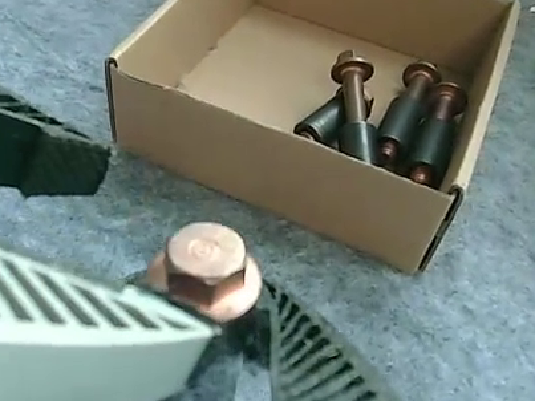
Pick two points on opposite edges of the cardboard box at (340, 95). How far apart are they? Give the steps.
Real size ~ 15.2 cm
Edges: (139, 28), (481, 142)
Size in the image = sqrt((481 - 139)**2 + (142 - 28)**2) = 360 px
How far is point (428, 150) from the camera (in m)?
0.276
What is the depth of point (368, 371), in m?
0.093
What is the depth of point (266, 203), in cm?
25.9
